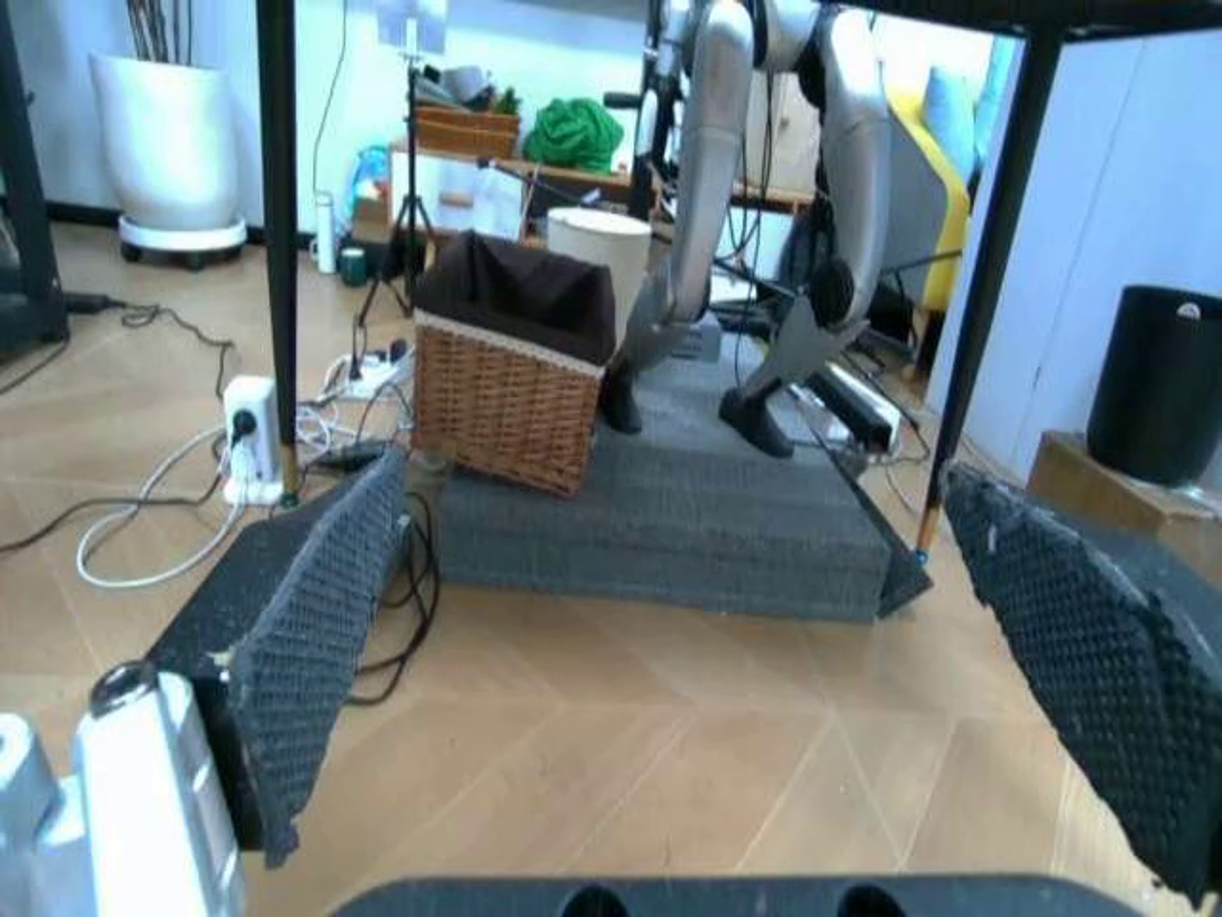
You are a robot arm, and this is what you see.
Operator: how long is the wicker basket located at (506, 405)
Robot: 11.2 in.
